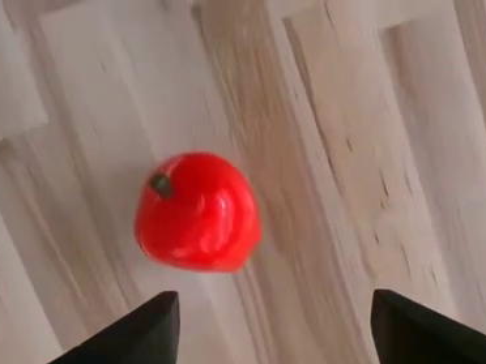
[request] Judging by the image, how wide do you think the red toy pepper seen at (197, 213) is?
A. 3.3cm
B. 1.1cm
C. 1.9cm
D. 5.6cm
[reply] D
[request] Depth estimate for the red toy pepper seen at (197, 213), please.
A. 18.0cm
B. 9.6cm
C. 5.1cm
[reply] A
